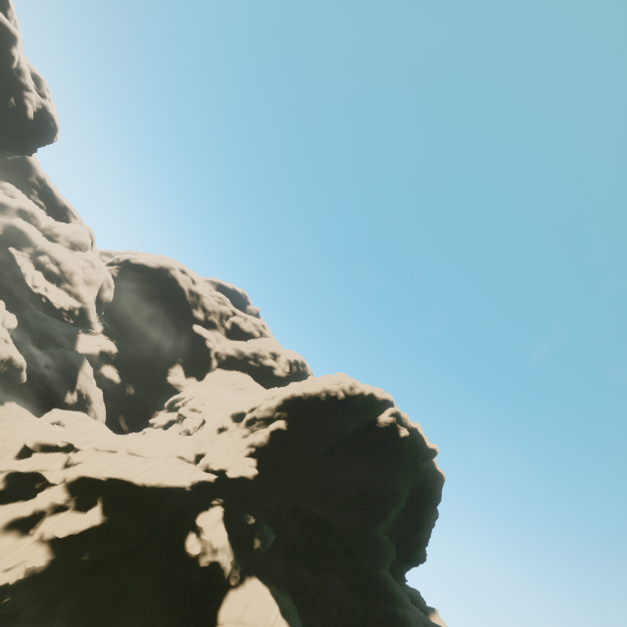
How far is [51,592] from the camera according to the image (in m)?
20.8

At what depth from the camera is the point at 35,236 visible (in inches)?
2827

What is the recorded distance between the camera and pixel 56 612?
20469mm

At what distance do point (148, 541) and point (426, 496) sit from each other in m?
38.2

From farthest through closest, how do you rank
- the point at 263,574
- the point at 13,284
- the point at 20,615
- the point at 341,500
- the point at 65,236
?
1. the point at 65,236
2. the point at 13,284
3. the point at 341,500
4. the point at 263,574
5. the point at 20,615

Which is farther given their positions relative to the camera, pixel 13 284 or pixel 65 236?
pixel 65 236

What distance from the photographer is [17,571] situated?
68.2 ft

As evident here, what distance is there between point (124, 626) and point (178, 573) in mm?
4304

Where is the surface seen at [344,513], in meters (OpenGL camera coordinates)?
(3.75, -24.34, -38.09)

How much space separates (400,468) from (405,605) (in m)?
16.0

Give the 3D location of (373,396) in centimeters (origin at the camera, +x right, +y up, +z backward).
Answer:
(786, -1080, -4091)

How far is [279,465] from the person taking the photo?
3584 cm

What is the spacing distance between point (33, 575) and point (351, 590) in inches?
1190

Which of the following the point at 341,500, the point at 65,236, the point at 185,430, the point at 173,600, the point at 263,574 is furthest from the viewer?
the point at 65,236

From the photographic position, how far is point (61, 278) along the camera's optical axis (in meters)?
68.7

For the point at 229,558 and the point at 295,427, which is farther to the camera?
the point at 295,427

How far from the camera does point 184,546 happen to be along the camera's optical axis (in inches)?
1025

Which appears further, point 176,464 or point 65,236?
point 65,236

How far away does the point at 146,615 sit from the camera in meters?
23.5

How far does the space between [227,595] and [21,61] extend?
78617 millimetres

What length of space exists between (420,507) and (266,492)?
26150mm

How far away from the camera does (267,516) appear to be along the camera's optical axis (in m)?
33.8

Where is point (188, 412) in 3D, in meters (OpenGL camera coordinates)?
(-20.21, -16.09, -50.72)
